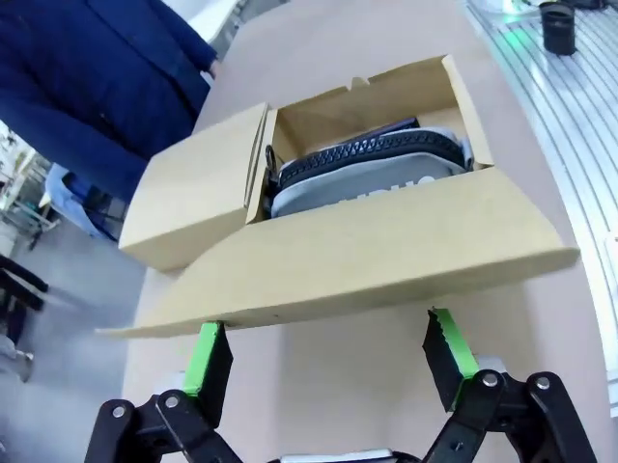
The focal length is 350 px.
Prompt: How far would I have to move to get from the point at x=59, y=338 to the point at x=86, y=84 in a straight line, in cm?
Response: Around 236.3 cm.

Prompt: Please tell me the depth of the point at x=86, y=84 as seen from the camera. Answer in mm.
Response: Looks like 546 mm.

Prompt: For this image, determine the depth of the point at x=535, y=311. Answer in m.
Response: About 0.263 m from the camera.

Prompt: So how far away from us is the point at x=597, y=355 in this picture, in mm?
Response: About 213 mm from the camera.

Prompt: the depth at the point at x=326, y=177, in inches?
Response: Approximately 12.8 in.

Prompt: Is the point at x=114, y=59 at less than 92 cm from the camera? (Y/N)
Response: Y

